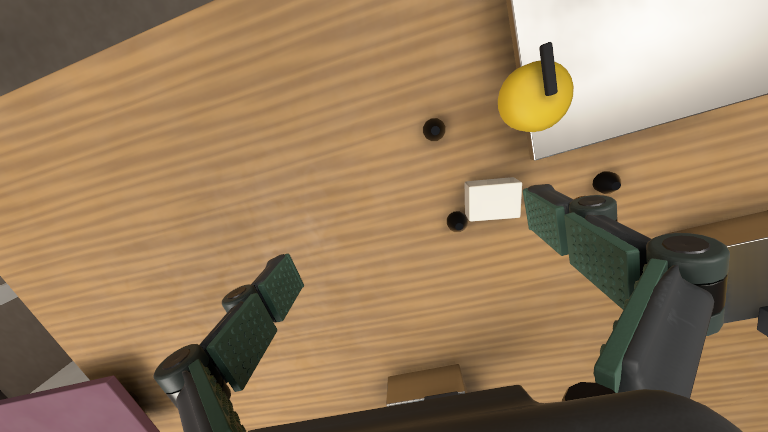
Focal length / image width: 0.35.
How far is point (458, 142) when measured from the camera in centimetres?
34.4

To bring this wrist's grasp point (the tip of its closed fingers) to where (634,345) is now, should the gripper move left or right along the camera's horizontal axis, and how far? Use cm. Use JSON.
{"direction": "right", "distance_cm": 4.0}

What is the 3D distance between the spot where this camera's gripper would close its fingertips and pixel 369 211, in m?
0.215

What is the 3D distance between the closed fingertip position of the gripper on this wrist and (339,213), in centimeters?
22.8

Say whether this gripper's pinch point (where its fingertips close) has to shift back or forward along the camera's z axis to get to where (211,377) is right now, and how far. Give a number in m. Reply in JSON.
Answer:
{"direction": "back", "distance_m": 0.069}

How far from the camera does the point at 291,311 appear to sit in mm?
446

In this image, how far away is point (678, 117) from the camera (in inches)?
11.13

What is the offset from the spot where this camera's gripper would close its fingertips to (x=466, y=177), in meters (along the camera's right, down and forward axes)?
(0.091, -0.063, 0.188)

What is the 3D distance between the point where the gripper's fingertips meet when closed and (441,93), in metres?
0.226

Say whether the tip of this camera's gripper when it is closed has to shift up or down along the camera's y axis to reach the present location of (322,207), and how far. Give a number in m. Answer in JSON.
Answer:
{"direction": "up", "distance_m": 0.026}

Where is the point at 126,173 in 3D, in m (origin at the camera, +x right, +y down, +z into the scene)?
(-0.344, -0.057, 0.384)

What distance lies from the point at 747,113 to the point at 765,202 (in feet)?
0.385

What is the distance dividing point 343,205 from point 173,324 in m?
0.360

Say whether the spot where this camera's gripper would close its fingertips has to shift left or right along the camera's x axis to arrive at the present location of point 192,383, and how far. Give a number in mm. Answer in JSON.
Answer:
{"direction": "left", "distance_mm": 73}

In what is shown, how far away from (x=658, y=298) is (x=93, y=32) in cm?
166.1

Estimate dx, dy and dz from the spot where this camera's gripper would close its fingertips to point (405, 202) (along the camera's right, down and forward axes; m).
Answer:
(0.016, -0.032, 0.204)

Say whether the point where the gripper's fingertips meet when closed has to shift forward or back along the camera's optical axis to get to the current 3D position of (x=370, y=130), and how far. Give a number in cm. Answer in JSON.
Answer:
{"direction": "forward", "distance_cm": 17.6}

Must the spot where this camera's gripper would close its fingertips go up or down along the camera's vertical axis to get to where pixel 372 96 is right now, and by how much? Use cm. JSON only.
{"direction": "up", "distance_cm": 15.3}

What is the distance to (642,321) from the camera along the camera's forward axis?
0.064 meters

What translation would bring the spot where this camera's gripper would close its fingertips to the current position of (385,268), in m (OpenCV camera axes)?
(-0.010, 0.060, 0.240)
